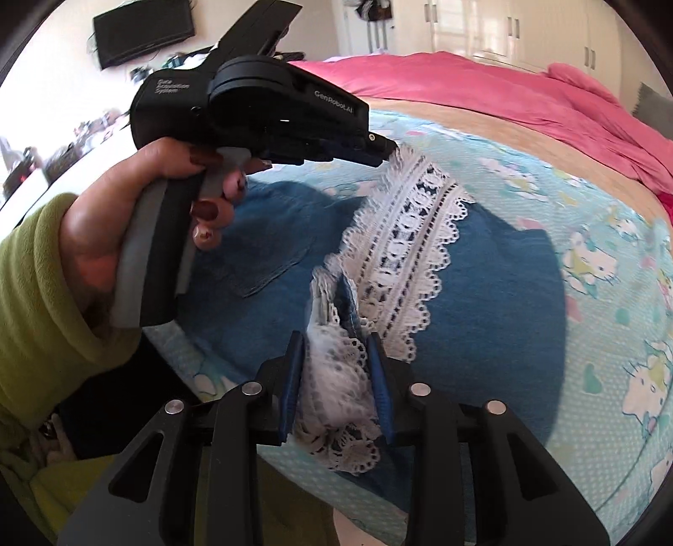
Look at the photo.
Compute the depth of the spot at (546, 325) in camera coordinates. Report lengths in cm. The camera is 11.8 cm from the spot at (546, 325).
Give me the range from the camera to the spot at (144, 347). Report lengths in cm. 18.8 cm.
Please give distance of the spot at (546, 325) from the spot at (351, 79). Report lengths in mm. ~845 mm
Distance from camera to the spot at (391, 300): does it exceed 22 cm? no
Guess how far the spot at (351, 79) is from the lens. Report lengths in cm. It's about 64.3 cm away.
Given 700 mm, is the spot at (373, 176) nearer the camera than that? yes
